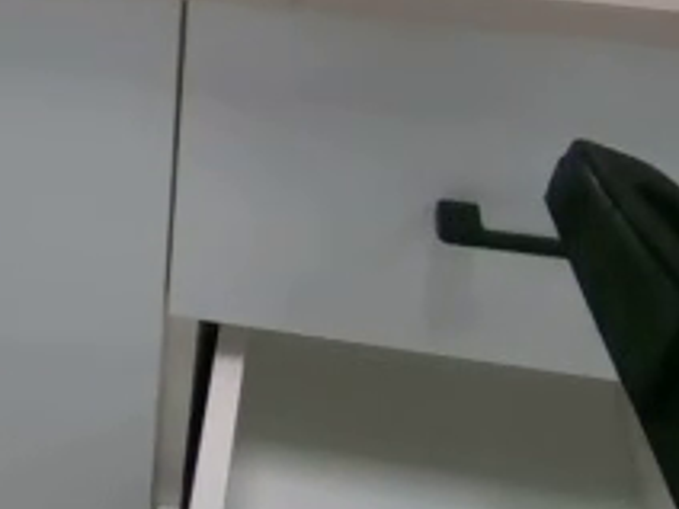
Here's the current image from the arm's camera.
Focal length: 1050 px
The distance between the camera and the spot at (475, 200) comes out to 558 mm.
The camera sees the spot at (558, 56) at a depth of 502 mm.
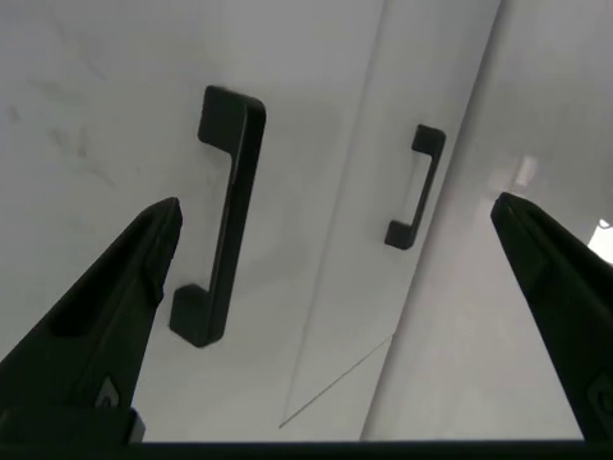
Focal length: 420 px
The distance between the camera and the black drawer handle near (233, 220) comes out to 179 mm.
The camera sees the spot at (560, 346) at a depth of 97 mm.
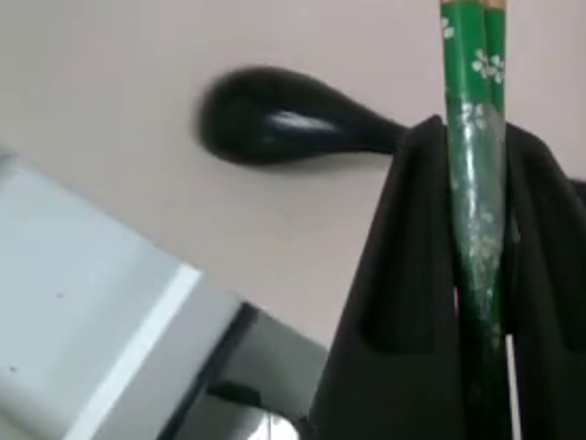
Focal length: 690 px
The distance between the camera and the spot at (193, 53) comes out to 284 mm.
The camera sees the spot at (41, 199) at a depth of 738 mm.
